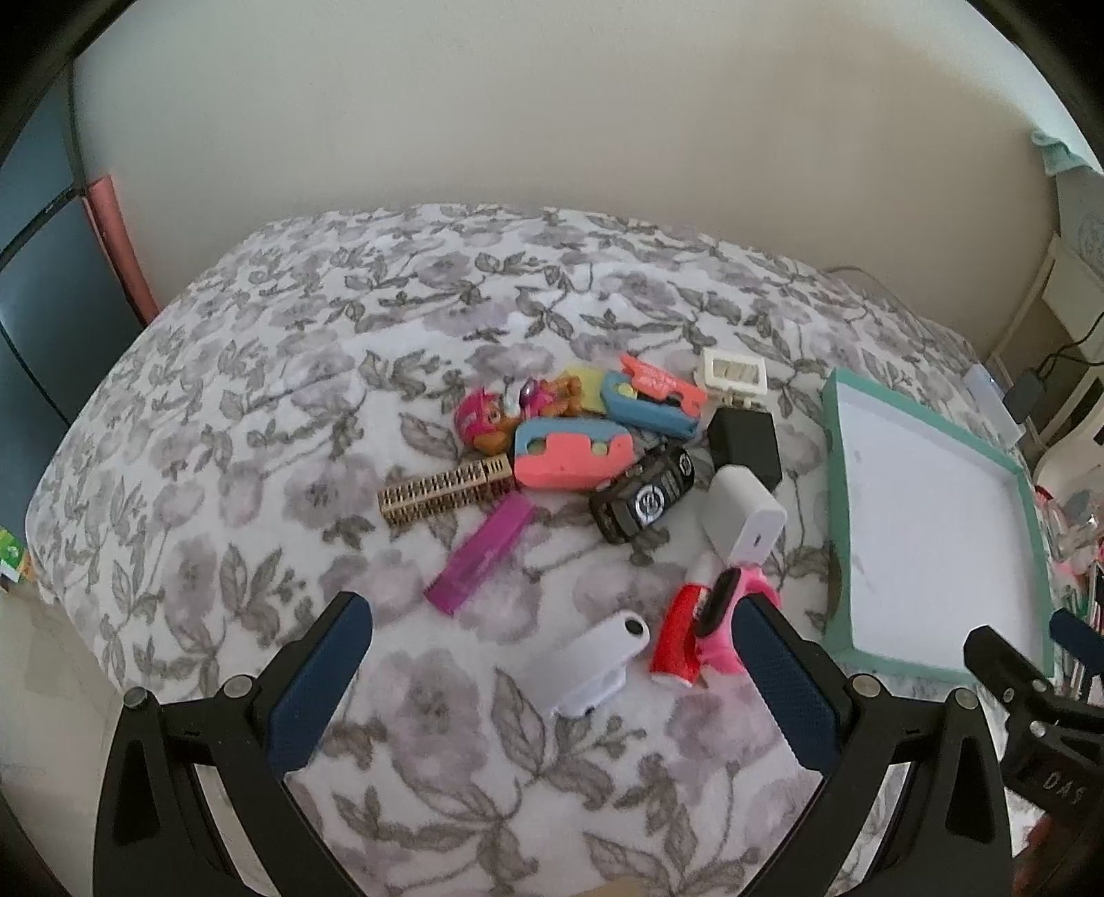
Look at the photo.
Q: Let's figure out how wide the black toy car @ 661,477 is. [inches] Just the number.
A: 1.3
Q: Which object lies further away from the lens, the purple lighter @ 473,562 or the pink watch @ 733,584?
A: purple lighter
